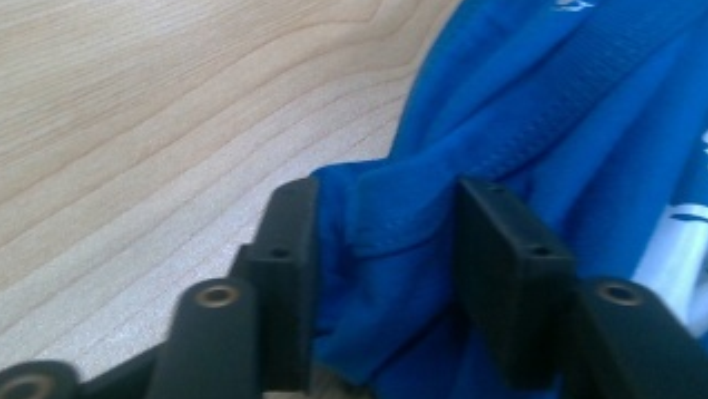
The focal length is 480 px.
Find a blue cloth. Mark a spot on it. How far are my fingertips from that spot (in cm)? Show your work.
Where the fingertips would meet: at (380, 217), depth ≈ 11.2 cm
Blue cloth: at (564, 101), depth ≈ 10.2 cm
Forward = object depth - fingertip depth = 10.2 - 11.2 = -1.0 cm
Right of the fingertips ≈ 3.8 cm
Down from the fingertips ≈ -2.5 cm
Total distance = sqrt(forward^2 + right^2 + down^2) = sqrt((-1.0)^2 + 3.8^2 + (-2.5)^2) = 4.7 cm
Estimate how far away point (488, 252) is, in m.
0.080
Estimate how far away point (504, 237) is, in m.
0.075
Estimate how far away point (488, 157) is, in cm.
9.2
